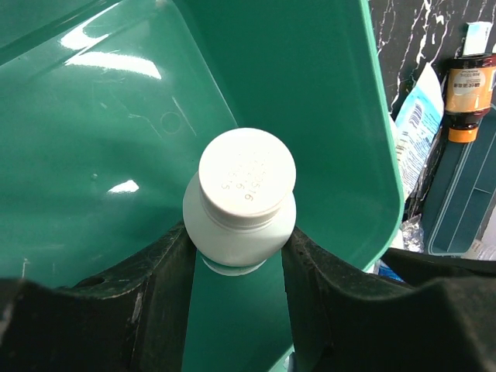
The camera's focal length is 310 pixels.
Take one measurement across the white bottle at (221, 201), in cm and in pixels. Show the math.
True size ≈ 4.4 cm
Edges: (183, 201), (294, 201)
Apparent size = 294 − 183 = 111 px
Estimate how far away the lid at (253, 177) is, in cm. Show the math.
True size ≈ 2.9 cm
Edges: (199, 177), (295, 177)
Apparent size = 295 − 199 = 96 px
Depth = focal length × true size / apparent size = 310 × 2.9 / 96 = 9.4 cm
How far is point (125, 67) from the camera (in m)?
0.172
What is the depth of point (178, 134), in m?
0.201
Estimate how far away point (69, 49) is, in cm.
15.6
